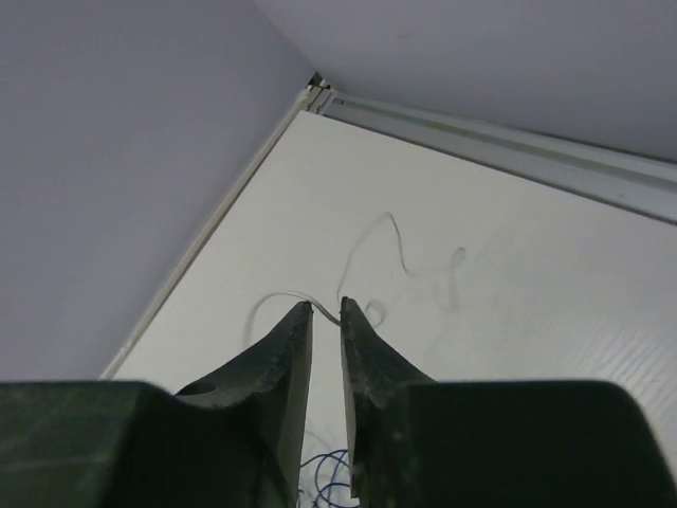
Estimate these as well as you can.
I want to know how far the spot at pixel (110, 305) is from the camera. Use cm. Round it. Around 65 centimeters.
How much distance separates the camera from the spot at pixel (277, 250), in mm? Around 539 millimeters.
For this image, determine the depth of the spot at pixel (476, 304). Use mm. Around 348 millimeters.
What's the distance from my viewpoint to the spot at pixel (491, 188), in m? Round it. Around 0.39 meters.
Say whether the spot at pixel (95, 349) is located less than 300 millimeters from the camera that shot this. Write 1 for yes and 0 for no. 0
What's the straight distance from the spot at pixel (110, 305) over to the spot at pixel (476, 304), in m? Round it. Around 0.56 meters.
